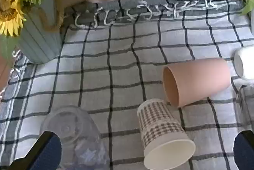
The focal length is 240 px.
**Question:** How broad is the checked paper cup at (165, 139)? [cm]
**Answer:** I'd say 6.1 cm.

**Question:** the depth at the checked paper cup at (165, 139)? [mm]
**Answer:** The camera is 294 mm from the checked paper cup at (165, 139).

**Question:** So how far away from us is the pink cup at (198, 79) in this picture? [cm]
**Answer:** Roughly 37.3 cm.

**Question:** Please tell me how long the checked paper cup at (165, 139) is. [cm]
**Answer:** 10.6 cm or so.

